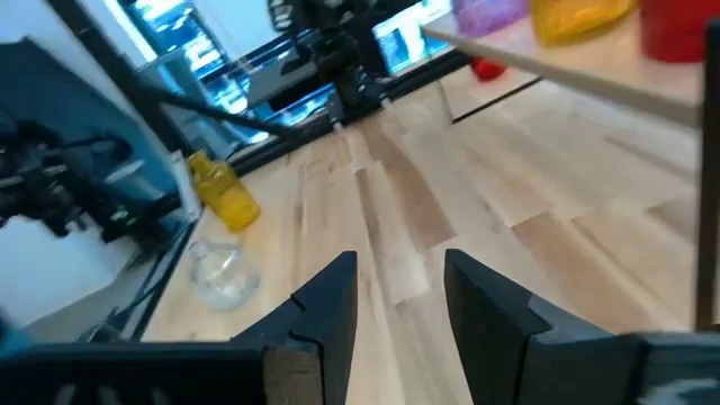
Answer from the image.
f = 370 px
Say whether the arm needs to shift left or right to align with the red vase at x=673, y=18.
right

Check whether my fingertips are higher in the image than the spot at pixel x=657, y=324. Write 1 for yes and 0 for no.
1

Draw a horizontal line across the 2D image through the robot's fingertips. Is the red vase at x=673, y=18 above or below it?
above

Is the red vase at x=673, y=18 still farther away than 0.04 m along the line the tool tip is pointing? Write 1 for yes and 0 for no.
1

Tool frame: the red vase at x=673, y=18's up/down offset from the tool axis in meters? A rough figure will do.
up 0.08

